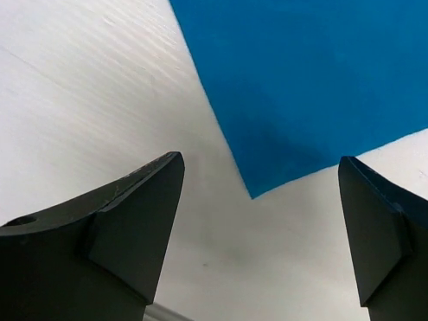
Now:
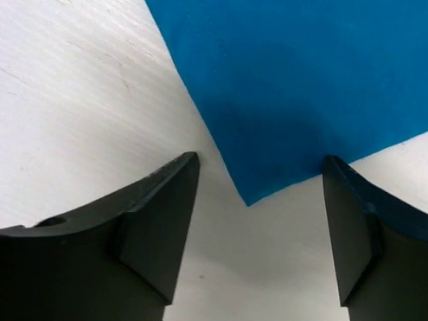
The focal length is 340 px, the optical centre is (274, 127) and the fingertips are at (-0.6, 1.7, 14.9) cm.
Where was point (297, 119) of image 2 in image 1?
[296, 126]
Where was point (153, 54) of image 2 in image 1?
[181, 69]
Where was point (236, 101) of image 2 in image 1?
[247, 109]
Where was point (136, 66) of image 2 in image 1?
[165, 78]
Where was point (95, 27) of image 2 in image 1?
[134, 45]
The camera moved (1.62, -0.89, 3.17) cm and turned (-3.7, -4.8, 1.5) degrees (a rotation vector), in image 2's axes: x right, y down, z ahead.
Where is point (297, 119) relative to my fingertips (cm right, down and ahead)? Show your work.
In image 1: (296, 126)
Lens distortion: small
Corrected for the turn = (296, 126) rotated by (3.7, 4.8, -1.5) degrees = (325, 103)
Parallax in x = 325 − 297 = 28 px
Pixels from centre = 325 − 274 = 51 px
Depth = (focal length × move right − pixels from centre × move ahead) ÷ parallax = (340 × 1.62 − 51 × 3.17) ÷ 28 = (550.8 − 161.67) ÷ 28 = 389.13 ÷ 28 = 13.9 cm
Right of the camera = (x − centre x) × depth ÷ focal length = (297 − 274) × 13.9 ÷ 340 = 0.9 cm
Down from the camera = (y − centre y) × depth ÷ focal length = (119 − 127) × 13.9 ÷ 340 = -0.3 cm
Offset = (right, down, depth) − fingertips = (0.9, -0.3, 13.9) − (-0.6, 1.7, 14.9) = (1.5, -2.0, -1.0) cm
Between the fingers? no
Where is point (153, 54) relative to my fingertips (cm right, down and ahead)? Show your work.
In image 1: (181, 69)
Lens distortion: small
Corrected for the turn = (181, 69) rotated by (3.7, 4.8, -1.5) degrees = (208, 50)
Parallax in x = 208 − 153 = 55 px
Pixels from centre = 208 − 274 = -66 px
Depth = (focal length × move right − pixels from centre × move ahead) ÷ parallax = (340 × 1.62 − (-66) × 3.17) ÷ 55 = (550.8 − (-209.22)) ÷ 55 = 760.02 ÷ 55 = 13.8 cm
Right of the camera = (x − centre x) × depth ÷ focal length = (153 − 274) × 13.8 ÷ 340 = -4.9 cm
Down from the camera = (y − centre y) × depth ÷ focal length = (54 − 127) × 13.8 ÷ 340 = -3.0 cm
Offset = (right, down, depth) − fingertips = (-4.9, -3.0, 13.8) − (-0.6, 1.7, 14.9) = (-4.3, -4.7, -1.1) cm
Between the fingers? no
